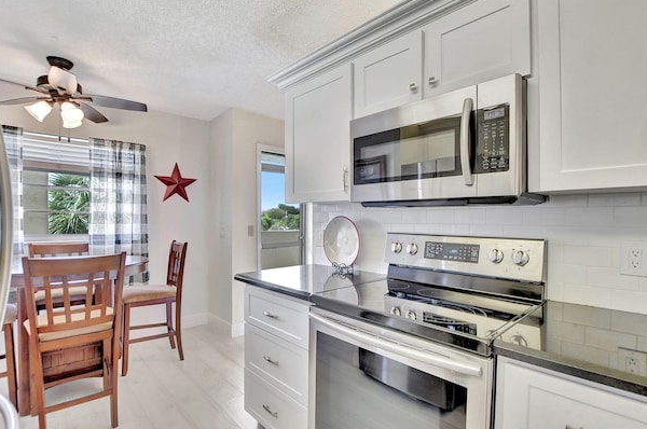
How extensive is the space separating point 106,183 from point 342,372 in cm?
303

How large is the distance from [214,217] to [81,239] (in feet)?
4.09

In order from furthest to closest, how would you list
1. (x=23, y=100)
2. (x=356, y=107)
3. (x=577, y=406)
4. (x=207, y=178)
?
(x=207, y=178) > (x=23, y=100) > (x=356, y=107) > (x=577, y=406)

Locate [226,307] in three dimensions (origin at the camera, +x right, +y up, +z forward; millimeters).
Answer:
(-1020, -991, 3602)

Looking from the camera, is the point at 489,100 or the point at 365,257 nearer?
the point at 489,100

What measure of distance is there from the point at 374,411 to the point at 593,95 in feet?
4.32

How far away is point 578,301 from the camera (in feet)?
4.27

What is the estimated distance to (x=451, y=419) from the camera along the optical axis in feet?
3.39

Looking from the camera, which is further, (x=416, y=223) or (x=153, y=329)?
(x=153, y=329)

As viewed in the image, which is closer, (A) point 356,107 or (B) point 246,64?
(A) point 356,107

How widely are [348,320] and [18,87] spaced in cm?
346

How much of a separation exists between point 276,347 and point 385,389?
2.30 feet

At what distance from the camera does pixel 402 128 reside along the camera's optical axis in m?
1.51

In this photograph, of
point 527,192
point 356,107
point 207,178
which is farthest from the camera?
point 207,178

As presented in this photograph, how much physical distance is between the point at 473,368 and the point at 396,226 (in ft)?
3.40

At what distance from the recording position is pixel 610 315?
1.17 meters

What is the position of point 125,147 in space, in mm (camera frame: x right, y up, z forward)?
(-1953, 666, 3399)

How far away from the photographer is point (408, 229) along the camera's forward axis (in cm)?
187

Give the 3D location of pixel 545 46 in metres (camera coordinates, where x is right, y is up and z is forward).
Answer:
(0.77, 0.58, 1.15)

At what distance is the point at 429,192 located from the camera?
141cm

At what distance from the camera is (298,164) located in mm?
2164

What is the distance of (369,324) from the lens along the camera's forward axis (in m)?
1.26

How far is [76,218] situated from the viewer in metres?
3.29
